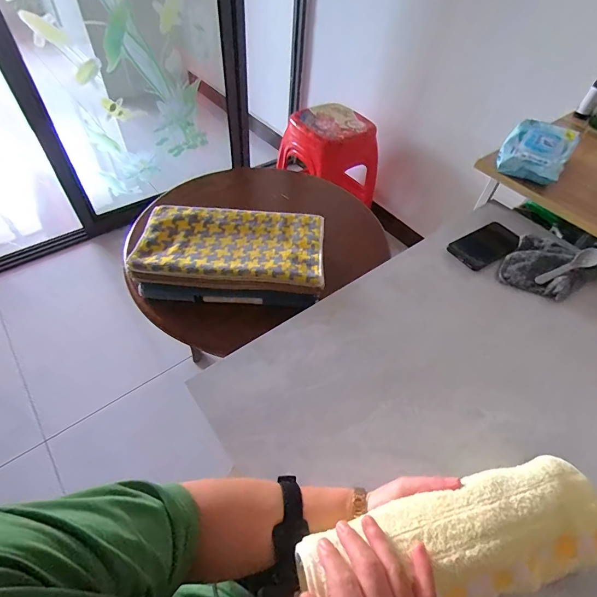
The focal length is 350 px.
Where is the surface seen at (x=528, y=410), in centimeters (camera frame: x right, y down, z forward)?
(32.8, 15.9, 49.6)

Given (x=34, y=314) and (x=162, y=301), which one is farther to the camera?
(x=34, y=314)

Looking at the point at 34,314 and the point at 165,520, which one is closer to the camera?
the point at 165,520

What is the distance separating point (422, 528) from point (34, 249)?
1.437 meters

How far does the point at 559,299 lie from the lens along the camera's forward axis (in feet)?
2.019

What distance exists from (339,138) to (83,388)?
1601 millimetres

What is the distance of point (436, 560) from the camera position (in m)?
0.298

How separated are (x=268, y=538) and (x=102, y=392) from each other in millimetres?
1702

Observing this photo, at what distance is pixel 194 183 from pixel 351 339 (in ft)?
1.824

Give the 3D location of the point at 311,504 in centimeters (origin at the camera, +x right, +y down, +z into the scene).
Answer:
(1.3, 21.6, 36.4)

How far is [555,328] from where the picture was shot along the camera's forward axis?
57.7 cm

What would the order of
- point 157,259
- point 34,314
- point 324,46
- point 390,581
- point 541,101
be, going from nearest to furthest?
1. point 390,581
2. point 157,259
3. point 541,101
4. point 34,314
5. point 324,46

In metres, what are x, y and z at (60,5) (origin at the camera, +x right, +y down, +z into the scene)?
(-0.837, -1.032, 1.228)

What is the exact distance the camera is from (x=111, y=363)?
1699 millimetres

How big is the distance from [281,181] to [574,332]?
0.670 meters

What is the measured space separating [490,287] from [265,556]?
0.548 m

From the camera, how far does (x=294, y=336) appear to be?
0.542 metres

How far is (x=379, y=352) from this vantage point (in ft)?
1.735

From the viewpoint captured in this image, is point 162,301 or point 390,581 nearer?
point 390,581

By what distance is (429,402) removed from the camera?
1.625 ft

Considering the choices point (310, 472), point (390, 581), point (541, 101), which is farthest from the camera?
point (541, 101)

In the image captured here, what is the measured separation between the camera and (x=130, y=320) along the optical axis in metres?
1.633

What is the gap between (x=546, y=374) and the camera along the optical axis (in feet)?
1.731
